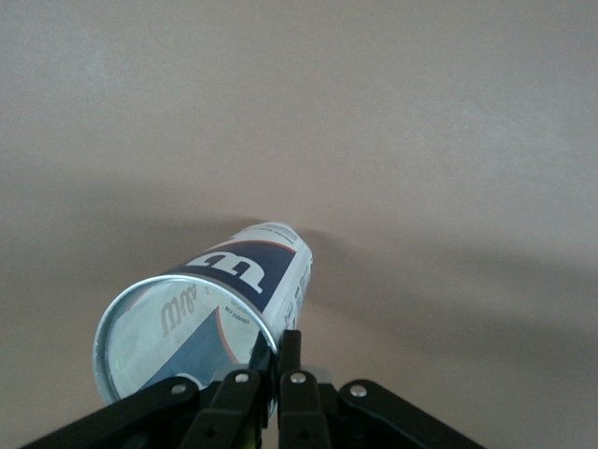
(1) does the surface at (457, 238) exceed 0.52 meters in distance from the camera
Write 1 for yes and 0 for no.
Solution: 0
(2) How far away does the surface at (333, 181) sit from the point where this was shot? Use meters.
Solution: 0.370 meters, roughly.
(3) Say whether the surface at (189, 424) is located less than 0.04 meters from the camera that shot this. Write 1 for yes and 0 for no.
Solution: 0
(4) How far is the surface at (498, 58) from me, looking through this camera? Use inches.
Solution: It's 13.7 inches away.
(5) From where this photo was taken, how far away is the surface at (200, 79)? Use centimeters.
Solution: 35.1 centimeters, roughly.
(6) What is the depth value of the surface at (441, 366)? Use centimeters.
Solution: Roughly 40.9 centimeters.
